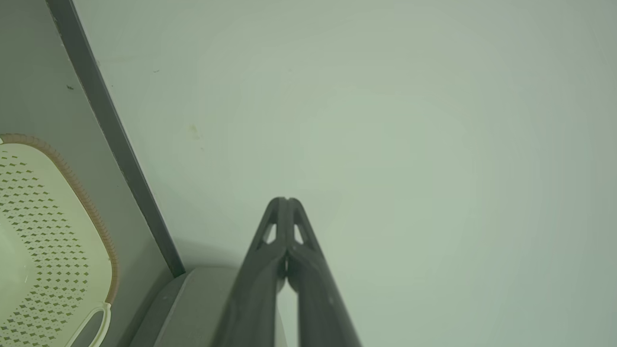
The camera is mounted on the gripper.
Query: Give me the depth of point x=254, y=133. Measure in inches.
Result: 23.2 inches.
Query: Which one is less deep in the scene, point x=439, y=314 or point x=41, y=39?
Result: Point x=41, y=39.
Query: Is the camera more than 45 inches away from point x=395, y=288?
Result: No.
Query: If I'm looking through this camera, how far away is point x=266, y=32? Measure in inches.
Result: 20.1 inches.
